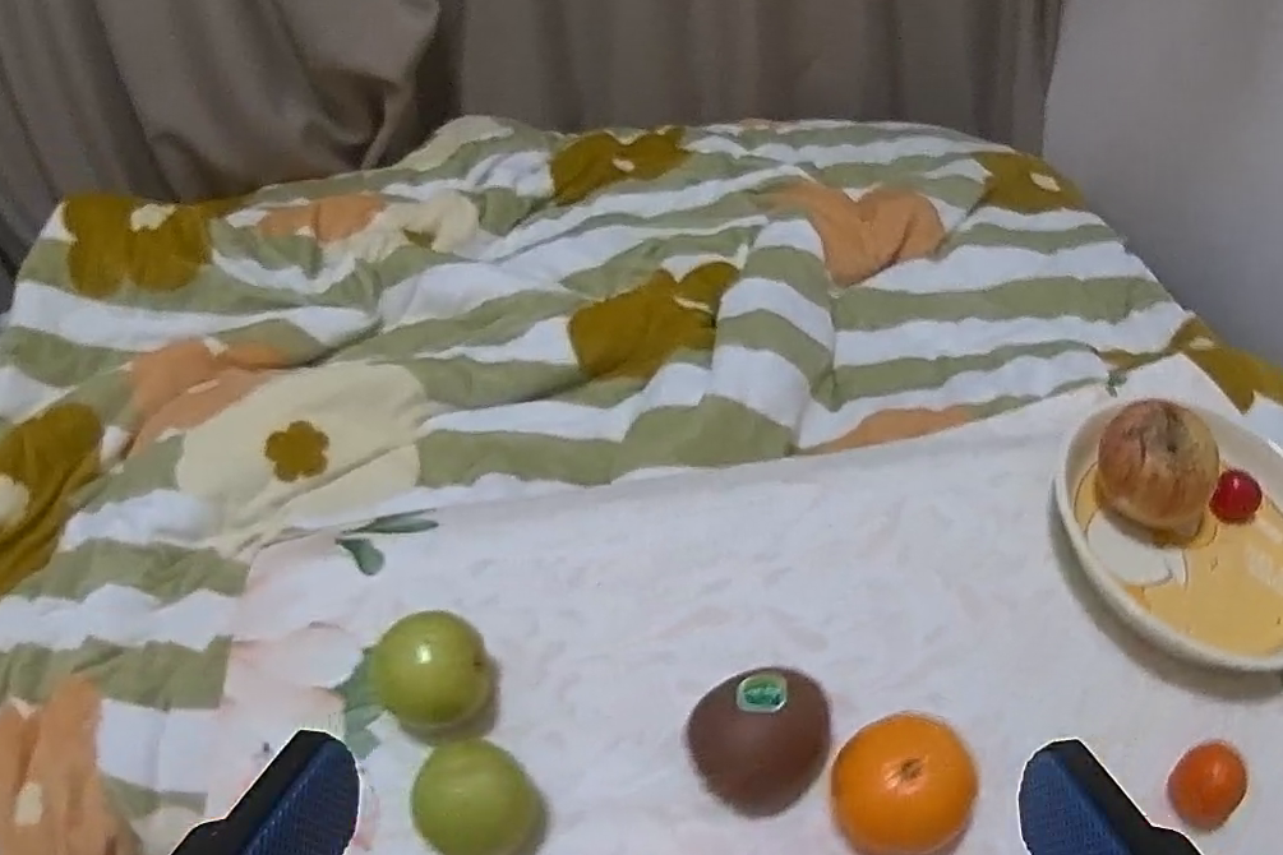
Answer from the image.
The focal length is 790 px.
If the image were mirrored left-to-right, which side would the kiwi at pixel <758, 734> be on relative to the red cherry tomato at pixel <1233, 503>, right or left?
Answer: right
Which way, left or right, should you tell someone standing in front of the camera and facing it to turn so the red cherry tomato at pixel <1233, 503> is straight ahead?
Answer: left
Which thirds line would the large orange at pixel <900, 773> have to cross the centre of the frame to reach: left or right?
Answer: left
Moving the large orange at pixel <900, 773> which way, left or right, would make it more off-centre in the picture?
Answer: right
